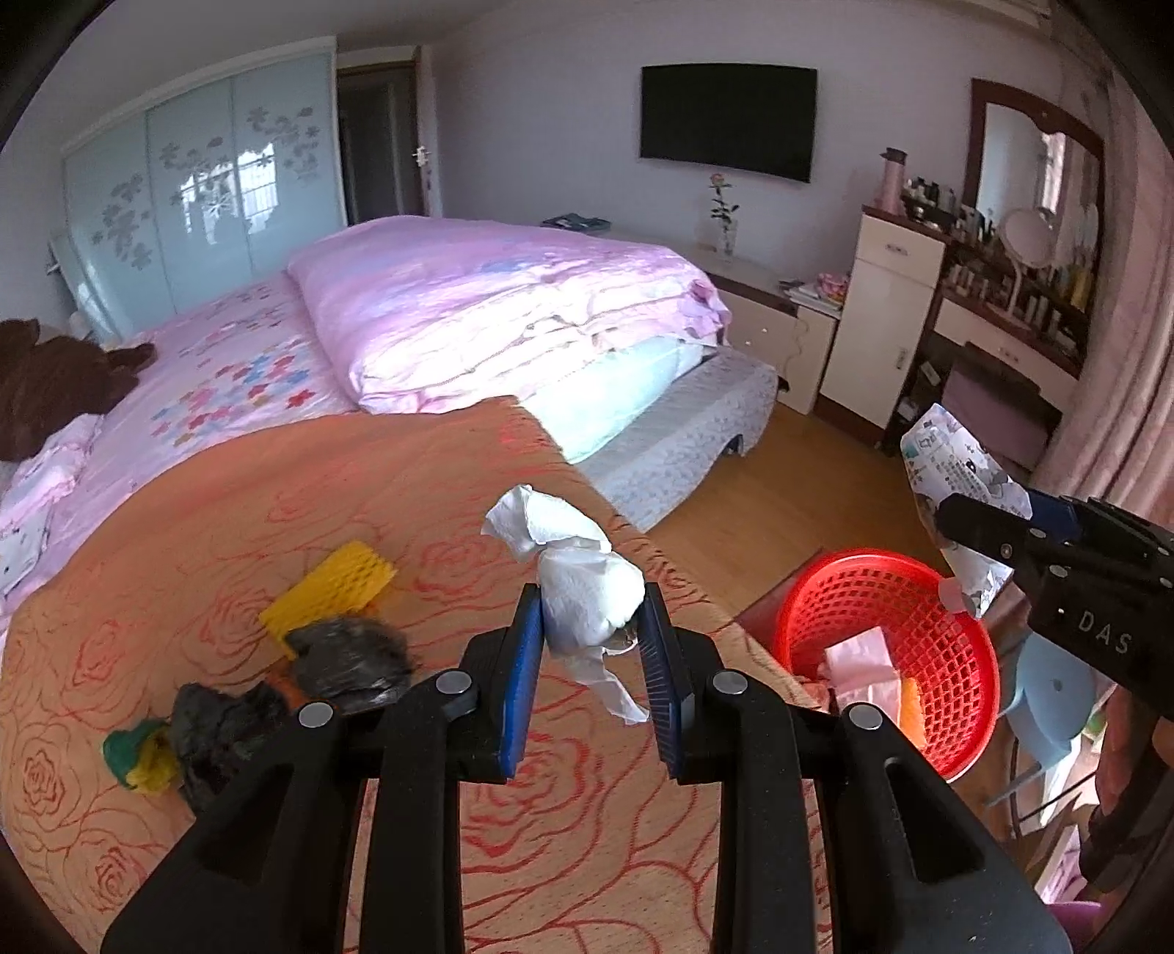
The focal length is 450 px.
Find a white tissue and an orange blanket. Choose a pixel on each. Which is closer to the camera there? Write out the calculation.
White tissue: pixel (593, 591), depth ≈ 10.4 cm
Orange blanket: pixel (593, 853), depth ≈ 13.8 cm
Comparison: 10.4 < 13.8
Closer to the camera: white tissue
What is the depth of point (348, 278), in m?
0.805
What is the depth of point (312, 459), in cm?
32.8
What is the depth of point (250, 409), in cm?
64.7
